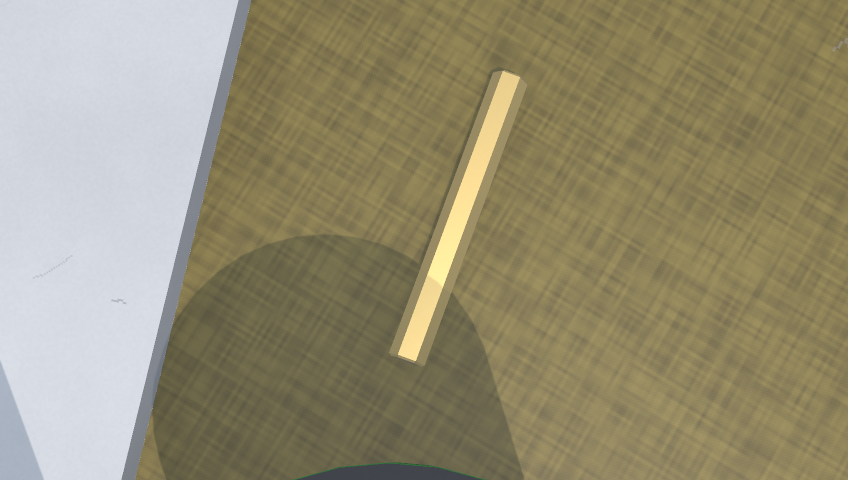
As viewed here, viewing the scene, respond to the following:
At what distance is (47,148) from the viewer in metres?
0.269

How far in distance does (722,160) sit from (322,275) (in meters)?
0.088

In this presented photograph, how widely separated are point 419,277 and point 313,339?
1.00 inches

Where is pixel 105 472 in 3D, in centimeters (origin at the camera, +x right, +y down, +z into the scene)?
(-6.2, 4.5, 25.9)

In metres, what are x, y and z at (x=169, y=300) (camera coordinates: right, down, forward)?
(-0.051, 0.012, 0.268)

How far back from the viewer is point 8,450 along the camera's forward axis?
259mm

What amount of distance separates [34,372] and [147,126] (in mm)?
54

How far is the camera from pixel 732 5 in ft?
0.948

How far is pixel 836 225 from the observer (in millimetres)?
281

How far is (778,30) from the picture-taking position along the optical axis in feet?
0.945

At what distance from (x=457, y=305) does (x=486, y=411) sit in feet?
0.074

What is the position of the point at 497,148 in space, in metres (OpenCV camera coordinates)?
(0.015, -0.019, 0.278)

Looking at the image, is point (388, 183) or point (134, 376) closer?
point (134, 376)

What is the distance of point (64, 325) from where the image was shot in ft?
0.864

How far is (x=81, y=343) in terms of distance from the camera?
10.34 inches

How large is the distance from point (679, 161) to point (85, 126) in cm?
12.3

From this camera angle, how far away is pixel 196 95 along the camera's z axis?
271 millimetres

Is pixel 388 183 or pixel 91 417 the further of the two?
pixel 388 183

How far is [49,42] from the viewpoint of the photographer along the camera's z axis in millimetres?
273

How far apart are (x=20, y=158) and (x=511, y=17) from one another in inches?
4.19
